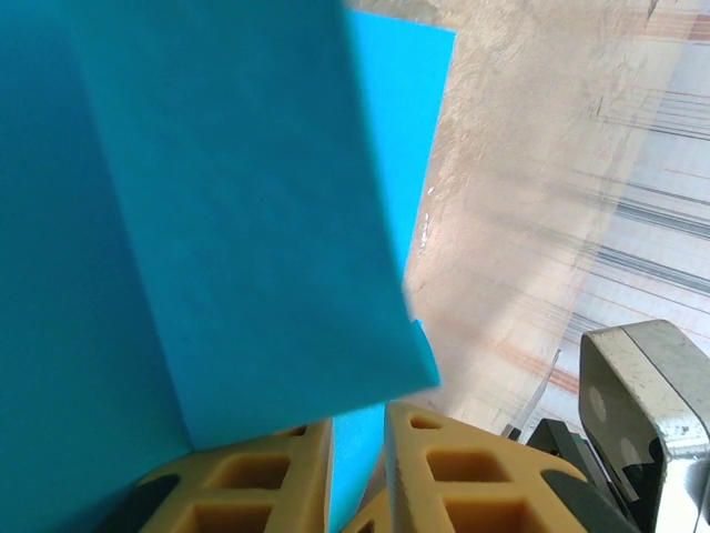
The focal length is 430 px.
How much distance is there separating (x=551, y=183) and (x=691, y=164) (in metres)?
0.463

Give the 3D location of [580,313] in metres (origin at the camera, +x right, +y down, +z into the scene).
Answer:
(0.354, 0.077, 0.661)

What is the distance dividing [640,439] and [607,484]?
2.17 inches

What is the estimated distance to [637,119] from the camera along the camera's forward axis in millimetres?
387

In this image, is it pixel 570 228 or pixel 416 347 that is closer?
pixel 416 347

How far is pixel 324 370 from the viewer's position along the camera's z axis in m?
0.070

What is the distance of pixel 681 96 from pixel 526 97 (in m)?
0.535

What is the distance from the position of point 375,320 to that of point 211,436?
0.033m

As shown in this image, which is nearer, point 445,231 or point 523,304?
point 445,231

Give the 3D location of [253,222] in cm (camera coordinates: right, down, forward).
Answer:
(-1.4, -0.6, 6.1)

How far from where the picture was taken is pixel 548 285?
0.329 metres

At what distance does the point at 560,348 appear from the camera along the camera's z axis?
2.287ft

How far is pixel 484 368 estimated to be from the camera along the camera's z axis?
24.4 centimetres

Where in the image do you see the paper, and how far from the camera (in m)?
(223, 222), 0.059 m

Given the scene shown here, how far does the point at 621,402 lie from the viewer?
11.0 cm

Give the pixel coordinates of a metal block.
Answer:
(638,401)

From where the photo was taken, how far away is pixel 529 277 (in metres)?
0.252

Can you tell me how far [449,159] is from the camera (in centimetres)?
10.8

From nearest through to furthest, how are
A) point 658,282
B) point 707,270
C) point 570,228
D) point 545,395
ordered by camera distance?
point 570,228 → point 707,270 → point 658,282 → point 545,395
